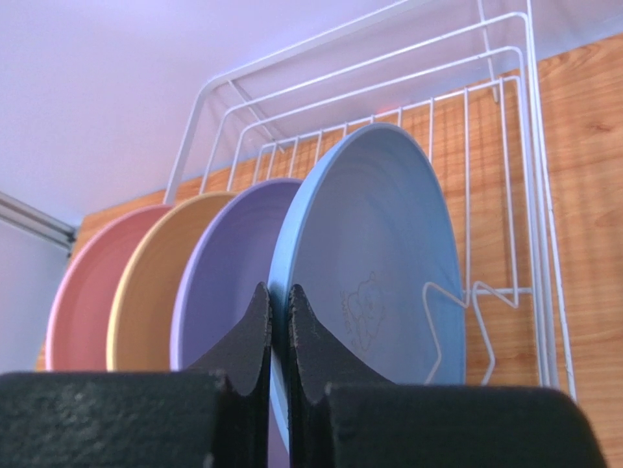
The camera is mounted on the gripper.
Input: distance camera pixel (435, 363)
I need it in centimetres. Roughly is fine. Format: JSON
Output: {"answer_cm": 23}
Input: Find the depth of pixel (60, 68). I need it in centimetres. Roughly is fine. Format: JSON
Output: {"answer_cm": 42}
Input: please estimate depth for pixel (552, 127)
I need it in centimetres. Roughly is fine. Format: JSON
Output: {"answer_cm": 36}
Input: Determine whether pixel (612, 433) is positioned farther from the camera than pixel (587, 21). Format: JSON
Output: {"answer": false}
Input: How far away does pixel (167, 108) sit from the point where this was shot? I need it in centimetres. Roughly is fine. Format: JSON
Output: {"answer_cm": 47}
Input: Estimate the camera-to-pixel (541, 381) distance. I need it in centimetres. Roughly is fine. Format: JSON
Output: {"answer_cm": 28}
